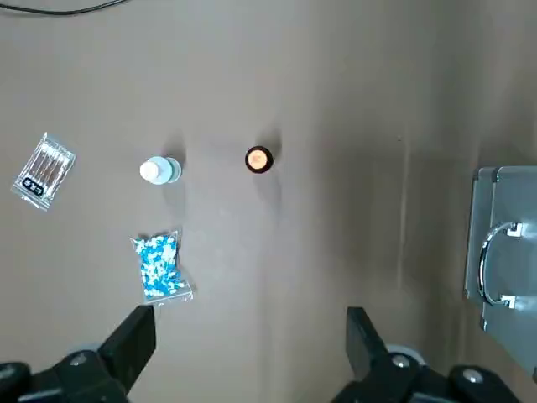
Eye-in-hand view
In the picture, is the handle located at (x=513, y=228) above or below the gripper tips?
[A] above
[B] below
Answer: A
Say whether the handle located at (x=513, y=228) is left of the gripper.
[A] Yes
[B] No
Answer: B
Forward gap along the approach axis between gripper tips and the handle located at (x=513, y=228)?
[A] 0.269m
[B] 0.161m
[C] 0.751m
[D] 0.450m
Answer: A
